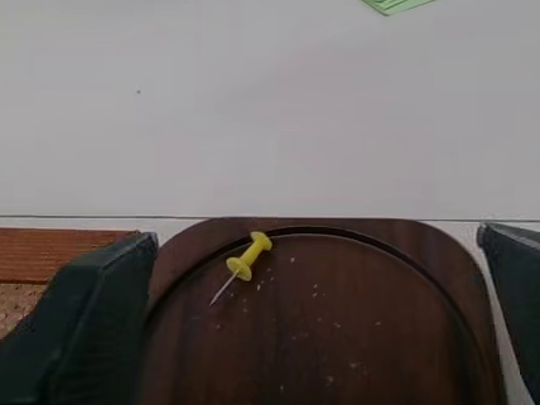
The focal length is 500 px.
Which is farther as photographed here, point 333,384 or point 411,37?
point 411,37

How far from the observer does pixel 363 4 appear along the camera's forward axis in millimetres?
252

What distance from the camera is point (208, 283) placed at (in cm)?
14.2

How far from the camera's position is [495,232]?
9.6 cm

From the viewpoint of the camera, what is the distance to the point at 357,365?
0.12 m

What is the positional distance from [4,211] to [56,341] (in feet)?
0.43

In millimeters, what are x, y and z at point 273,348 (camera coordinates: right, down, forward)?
(1, 38, 128)

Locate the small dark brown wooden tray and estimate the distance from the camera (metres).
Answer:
(379, 396), 0.117 metres

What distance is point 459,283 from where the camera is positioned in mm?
131

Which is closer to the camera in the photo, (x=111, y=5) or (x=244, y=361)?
(x=244, y=361)

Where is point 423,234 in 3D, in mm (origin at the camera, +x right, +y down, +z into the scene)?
(44, 9, 142)

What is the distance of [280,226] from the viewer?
0.498 feet

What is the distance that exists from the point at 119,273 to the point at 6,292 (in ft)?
0.28

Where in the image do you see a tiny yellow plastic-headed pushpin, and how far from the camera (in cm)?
(246, 261), 14.2 cm

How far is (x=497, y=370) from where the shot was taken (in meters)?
0.12

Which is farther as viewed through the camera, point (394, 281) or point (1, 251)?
point (1, 251)

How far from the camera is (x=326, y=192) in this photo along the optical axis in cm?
16.6

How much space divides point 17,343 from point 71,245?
0.10 meters
